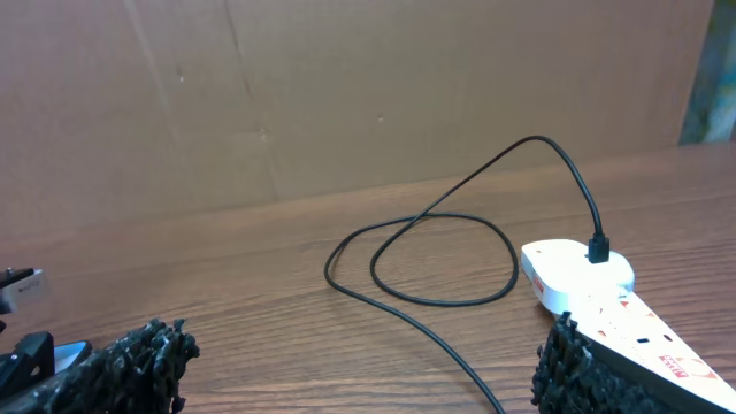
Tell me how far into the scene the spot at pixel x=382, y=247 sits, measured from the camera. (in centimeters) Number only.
45.9
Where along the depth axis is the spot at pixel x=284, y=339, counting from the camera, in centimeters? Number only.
35.0
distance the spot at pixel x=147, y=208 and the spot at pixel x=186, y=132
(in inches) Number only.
6.6
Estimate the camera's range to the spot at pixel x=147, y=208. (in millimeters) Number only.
661
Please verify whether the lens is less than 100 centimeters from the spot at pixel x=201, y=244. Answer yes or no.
Yes.
